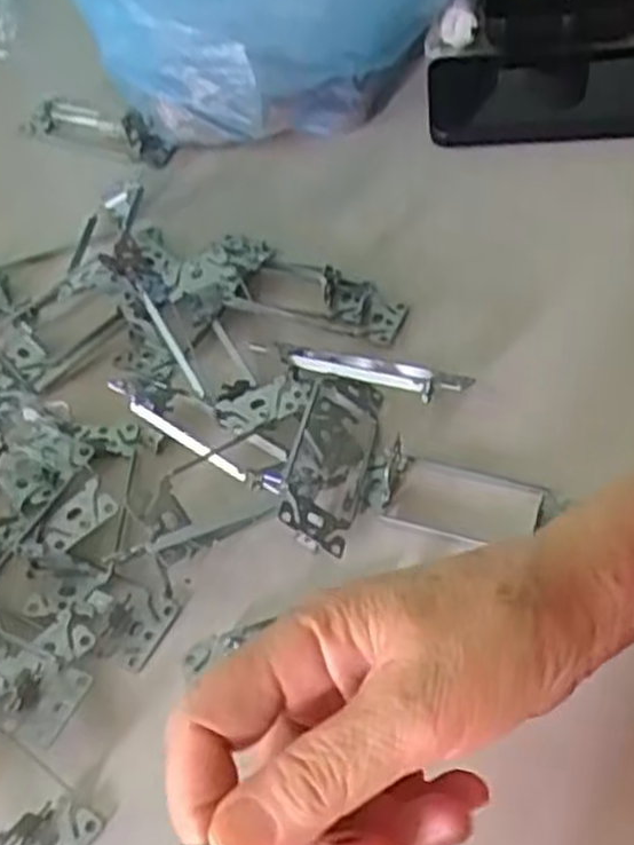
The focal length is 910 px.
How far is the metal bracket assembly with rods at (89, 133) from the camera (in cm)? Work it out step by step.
Edges: (34, 112), (176, 149)
Physical size ≈ 9.0 cm
Size in pixels = √((176 - 34)² + (149 - 112)²) = 147 px
Depth = focal length · physical size / size in pixels = 910 · 9.0 / 147 = 55.7 cm
